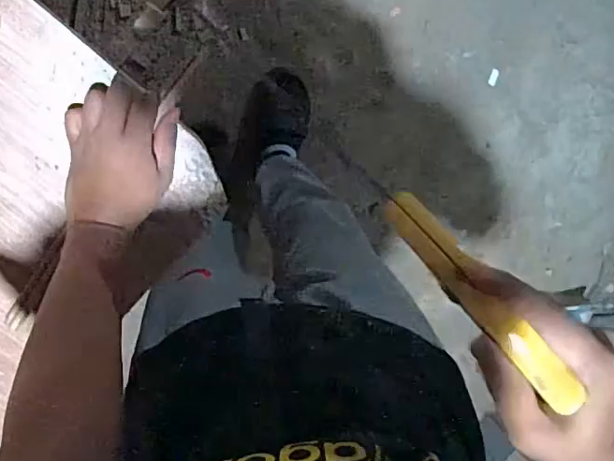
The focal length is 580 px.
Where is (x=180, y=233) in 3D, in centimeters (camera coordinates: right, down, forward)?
(-12.3, 0.2, 55.5)

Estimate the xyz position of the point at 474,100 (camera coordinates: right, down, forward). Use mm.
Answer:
(430, -332, 1405)

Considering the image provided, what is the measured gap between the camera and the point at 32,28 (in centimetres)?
44.9

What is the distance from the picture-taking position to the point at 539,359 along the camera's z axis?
0.266m

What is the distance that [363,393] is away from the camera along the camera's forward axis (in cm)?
45.0

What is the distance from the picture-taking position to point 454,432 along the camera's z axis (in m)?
0.385

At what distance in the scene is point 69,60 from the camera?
46.7 centimetres

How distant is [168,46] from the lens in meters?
1.156

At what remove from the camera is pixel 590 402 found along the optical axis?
10.27 inches

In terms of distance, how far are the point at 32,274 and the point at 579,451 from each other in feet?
1.658

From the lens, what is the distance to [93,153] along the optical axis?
1.506 ft

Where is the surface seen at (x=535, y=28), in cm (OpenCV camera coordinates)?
(60.0, -52.5, 135.6)

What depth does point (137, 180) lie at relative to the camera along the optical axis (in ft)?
1.561
